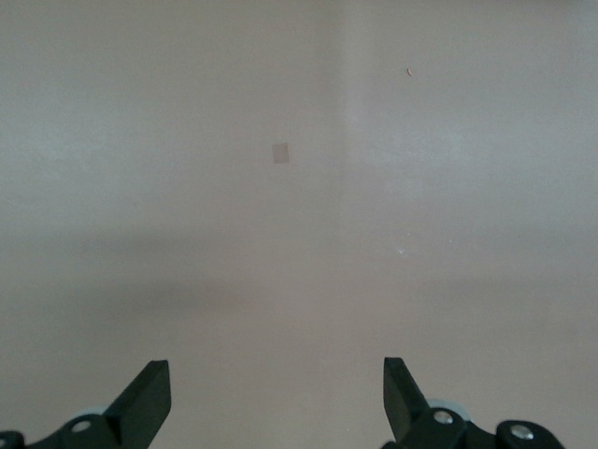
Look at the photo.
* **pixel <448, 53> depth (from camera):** 0.544 m.
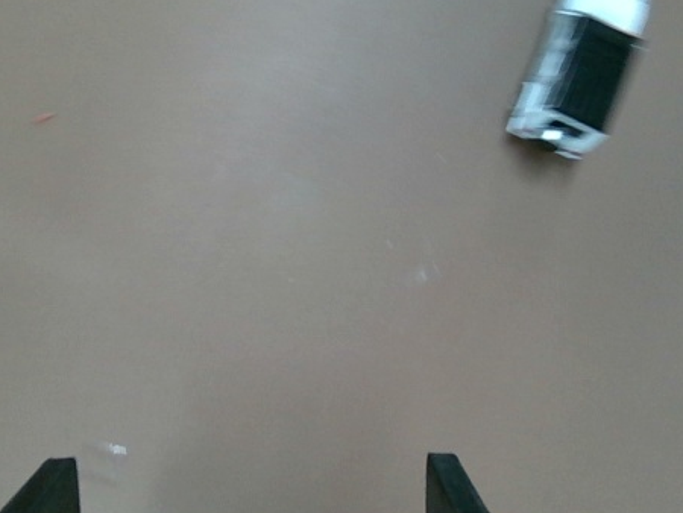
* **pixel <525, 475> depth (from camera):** 0.410 m.
